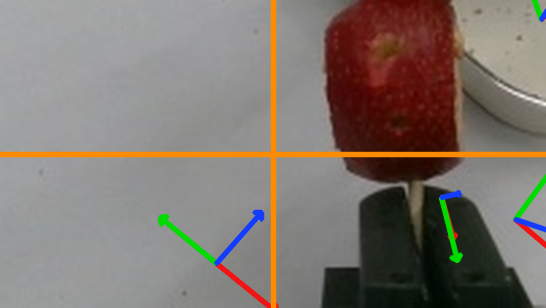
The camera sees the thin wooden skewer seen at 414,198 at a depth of 92 mm.
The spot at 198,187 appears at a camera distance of 151 mm.
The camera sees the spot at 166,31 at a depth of 185 mm.
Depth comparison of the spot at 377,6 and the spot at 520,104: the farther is the spot at 520,104.
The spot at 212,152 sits 157 mm from the camera.
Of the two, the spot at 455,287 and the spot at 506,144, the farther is the spot at 506,144.
